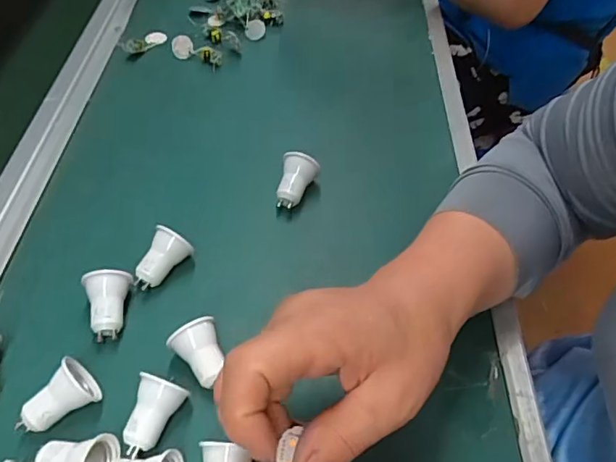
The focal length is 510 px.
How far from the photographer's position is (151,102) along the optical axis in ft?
1.920

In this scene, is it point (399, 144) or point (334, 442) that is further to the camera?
point (399, 144)

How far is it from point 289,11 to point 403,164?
0.786ft

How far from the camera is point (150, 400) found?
12.05 inches

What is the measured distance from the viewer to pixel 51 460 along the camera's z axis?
0.952 feet

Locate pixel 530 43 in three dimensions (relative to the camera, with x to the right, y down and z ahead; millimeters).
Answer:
(314, -265, 720)

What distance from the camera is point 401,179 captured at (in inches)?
27.11

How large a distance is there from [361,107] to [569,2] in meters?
0.325

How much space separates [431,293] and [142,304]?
21.8cm

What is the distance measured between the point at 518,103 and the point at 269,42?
457 mm

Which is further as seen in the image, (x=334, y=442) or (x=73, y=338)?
(x=73, y=338)

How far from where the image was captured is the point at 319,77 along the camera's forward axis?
626 millimetres

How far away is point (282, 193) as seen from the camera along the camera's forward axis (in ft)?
1.390

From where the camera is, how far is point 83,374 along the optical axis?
1.096ft

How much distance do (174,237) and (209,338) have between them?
85 mm

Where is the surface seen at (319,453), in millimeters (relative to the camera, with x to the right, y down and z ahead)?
(5, 96, 220)

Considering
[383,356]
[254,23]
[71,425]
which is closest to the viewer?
[383,356]

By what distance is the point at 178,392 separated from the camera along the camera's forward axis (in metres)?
0.310

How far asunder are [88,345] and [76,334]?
0.017m

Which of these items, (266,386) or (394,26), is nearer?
(266,386)

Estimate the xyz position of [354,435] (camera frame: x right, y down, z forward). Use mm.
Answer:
(20, 90, 224)

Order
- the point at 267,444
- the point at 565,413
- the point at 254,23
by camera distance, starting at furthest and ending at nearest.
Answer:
the point at 254,23 → the point at 565,413 → the point at 267,444

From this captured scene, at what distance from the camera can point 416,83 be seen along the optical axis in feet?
2.151
